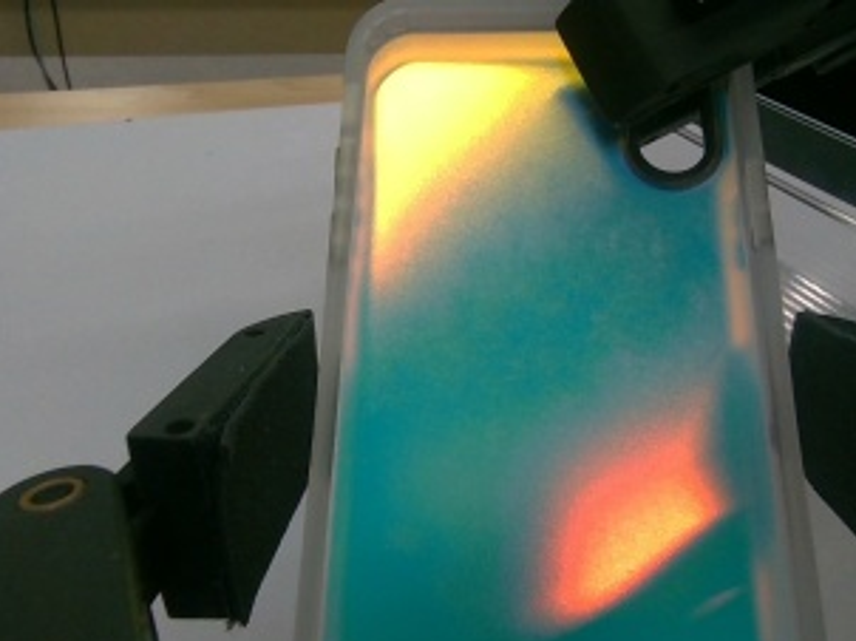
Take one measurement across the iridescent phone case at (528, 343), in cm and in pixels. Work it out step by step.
True span ≈ 6.5 cm
Endpoints: (324, 343), (780, 343)
Span in the image = 780 − 324 = 456 px
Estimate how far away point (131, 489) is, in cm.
6.7
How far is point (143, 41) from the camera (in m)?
1.06
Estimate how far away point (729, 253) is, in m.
0.09
